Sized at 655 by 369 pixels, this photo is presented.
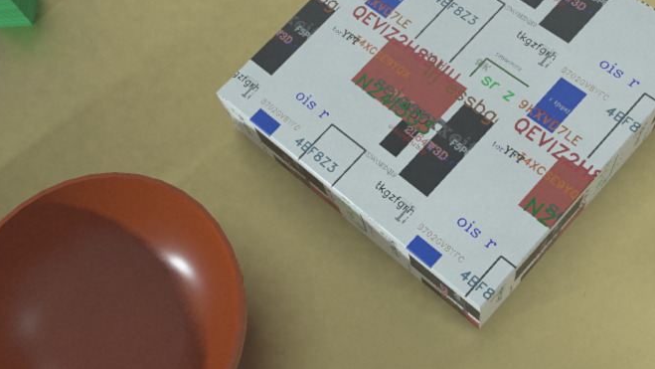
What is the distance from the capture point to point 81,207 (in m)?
0.48

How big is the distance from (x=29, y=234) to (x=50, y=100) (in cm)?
12.3

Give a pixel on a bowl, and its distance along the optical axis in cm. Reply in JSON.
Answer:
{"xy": [95, 320], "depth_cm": 48.9}

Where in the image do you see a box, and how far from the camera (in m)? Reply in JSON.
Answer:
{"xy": [463, 104], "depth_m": 0.458}

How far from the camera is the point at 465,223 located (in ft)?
1.41

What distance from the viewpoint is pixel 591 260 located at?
0.46 m

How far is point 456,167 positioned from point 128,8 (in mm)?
277

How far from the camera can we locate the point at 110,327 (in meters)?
0.49

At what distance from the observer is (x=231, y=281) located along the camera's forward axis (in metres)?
0.45

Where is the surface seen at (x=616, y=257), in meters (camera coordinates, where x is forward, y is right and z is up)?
(0.459, 0.163, -0.041)

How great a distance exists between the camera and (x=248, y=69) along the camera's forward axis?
0.49 metres

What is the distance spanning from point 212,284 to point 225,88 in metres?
0.12

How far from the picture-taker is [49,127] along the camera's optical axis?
21.76 inches

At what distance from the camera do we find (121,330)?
48.4 centimetres

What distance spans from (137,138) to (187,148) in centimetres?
3.6

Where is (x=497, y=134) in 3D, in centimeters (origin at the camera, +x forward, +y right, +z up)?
(44.8, 9.3, 2.7)
